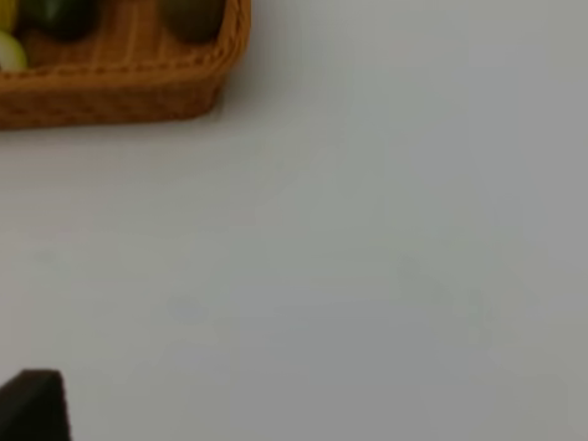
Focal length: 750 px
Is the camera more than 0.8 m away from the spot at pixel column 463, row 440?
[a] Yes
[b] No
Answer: b
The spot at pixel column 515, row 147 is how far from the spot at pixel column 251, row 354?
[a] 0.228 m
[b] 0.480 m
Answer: a
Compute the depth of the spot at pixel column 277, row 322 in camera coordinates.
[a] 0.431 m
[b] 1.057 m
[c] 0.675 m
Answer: a
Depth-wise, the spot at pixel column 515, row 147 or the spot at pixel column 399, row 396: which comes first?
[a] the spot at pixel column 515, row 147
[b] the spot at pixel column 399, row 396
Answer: b
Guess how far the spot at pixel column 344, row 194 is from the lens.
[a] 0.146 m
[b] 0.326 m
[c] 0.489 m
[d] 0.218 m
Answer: c
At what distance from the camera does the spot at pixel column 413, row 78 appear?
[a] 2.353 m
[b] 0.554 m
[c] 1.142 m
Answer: b
